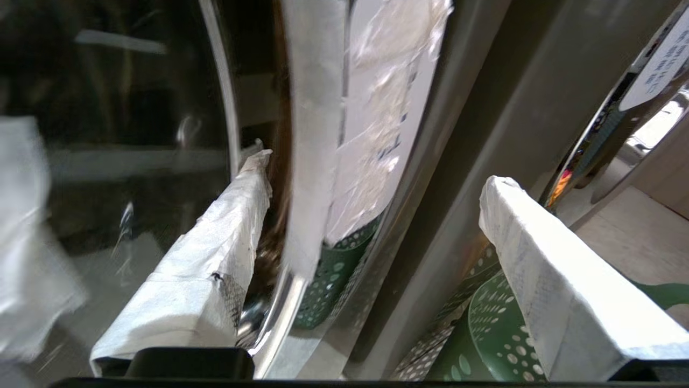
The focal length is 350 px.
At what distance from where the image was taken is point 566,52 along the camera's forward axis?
185 millimetres

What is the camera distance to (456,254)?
30.2cm

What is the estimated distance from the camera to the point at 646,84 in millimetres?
215

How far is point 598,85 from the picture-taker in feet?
0.675

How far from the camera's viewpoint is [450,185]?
0.827 feet

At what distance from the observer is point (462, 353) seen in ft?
1.200

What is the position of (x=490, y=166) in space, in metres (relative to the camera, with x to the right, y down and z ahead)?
(0.098, -0.020, 0.231)

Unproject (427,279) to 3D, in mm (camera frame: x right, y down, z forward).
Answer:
(77, 77, 321)

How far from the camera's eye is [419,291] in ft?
1.092

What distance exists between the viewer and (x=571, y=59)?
0.189m

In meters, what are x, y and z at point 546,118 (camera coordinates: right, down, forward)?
(0.126, -0.049, 0.216)

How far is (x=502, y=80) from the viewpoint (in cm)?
19.8
